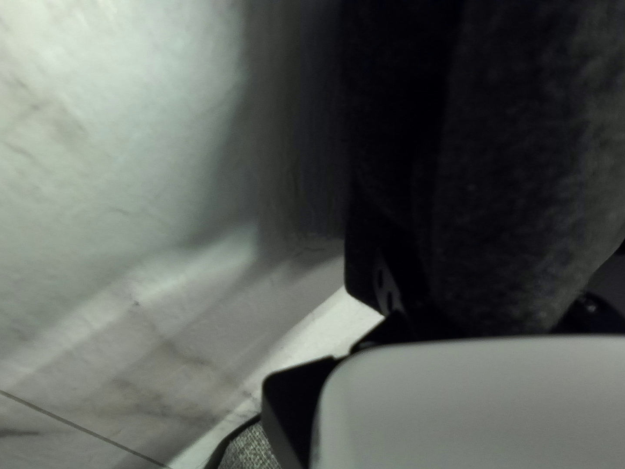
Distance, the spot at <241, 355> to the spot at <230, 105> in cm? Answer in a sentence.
The distance of the spot at <241, 355> from the spot at <230, 105> is about 11 cm.
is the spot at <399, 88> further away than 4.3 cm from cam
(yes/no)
yes
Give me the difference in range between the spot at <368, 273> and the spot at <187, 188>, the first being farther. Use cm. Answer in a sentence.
The camera's distance to the spot at <368, 273> is greater than its distance to the spot at <187, 188> by 4 cm.
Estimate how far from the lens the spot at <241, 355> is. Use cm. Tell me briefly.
The depth of the spot at <241, 355> is 19 cm.
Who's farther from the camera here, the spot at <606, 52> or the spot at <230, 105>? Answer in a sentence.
Between the spot at <606, 52> and the spot at <230, 105>, the object deeper in the scene is the spot at <230, 105>.
